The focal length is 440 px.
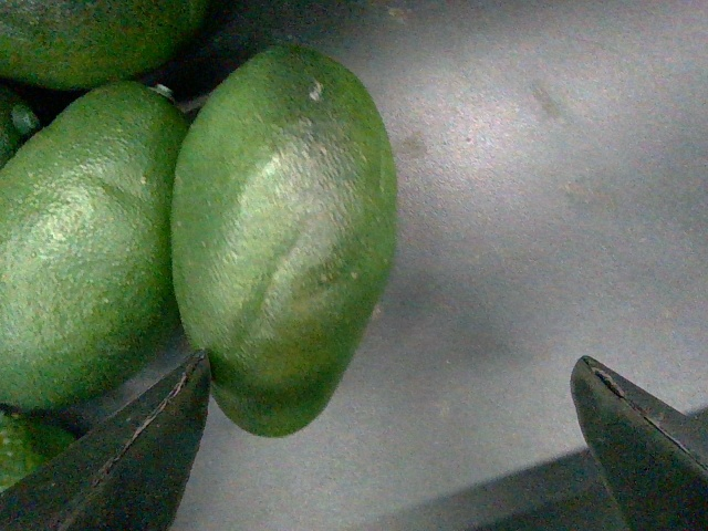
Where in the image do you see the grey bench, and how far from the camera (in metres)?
(531, 221), 0.145 metres

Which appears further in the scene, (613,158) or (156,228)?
(613,158)

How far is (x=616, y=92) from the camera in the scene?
0.459 ft

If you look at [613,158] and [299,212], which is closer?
[299,212]

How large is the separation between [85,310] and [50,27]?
0.066 meters

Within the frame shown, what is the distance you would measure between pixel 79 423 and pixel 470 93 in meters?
0.174

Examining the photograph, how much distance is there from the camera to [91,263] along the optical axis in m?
0.100

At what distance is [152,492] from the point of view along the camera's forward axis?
0.251ft

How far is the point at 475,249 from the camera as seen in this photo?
147 millimetres

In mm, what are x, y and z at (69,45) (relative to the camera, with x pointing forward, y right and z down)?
(105, -69, -54)

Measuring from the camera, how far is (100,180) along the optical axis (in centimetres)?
10.0

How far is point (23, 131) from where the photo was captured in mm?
120

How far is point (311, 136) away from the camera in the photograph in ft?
0.275

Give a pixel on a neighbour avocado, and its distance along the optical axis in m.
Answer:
(77, 245), 0.100 m

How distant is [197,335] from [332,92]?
0.059 m

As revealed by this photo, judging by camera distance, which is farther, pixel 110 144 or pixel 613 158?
pixel 613 158

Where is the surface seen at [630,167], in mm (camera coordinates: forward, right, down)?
(142, 89, -34)

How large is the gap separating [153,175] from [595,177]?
132 mm

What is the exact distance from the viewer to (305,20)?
0.470ft
